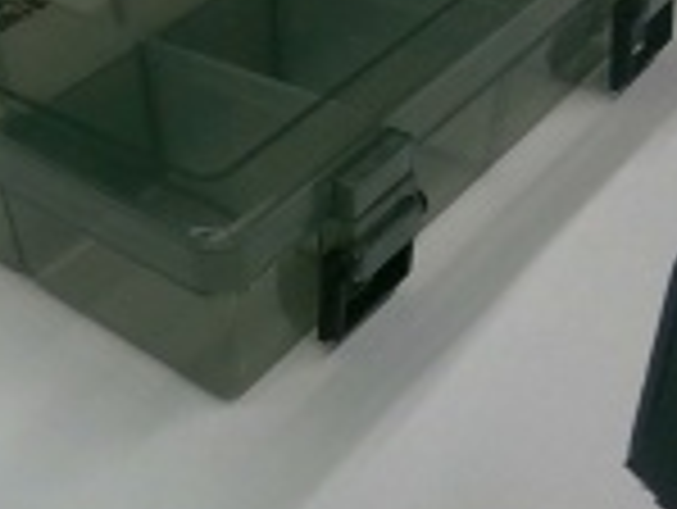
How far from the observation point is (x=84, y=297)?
8.34 inches

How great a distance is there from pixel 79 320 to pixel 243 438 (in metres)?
0.05

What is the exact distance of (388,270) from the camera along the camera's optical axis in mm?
215

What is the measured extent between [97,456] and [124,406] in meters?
0.01

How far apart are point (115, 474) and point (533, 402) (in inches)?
3.24

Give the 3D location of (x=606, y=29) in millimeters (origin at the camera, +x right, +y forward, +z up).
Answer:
(67, 282, 58)

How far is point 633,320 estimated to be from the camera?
0.725 feet

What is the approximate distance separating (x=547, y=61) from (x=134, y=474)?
0.14 meters

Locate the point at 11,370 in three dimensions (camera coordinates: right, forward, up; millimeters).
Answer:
(-70, 204, -25)

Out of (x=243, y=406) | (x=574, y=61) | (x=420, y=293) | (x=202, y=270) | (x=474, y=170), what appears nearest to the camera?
(x=202, y=270)

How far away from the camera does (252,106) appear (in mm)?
220

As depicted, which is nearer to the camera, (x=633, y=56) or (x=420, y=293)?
(x=420, y=293)

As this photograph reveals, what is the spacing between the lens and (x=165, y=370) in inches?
8.10

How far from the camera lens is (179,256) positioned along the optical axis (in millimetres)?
174

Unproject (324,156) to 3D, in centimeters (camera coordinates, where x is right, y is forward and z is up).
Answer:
(-0.3, 18.7, 1.8)

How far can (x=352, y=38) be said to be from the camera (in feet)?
0.87

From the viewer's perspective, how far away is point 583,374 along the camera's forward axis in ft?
0.68

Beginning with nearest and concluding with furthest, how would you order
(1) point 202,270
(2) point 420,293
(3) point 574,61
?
(1) point 202,270
(2) point 420,293
(3) point 574,61

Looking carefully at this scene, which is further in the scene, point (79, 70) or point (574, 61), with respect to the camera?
point (574, 61)

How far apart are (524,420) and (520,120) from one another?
9.0 cm

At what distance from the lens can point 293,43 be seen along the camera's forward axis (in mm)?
276

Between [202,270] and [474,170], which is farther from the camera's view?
[474,170]

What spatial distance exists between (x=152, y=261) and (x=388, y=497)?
0.06 metres
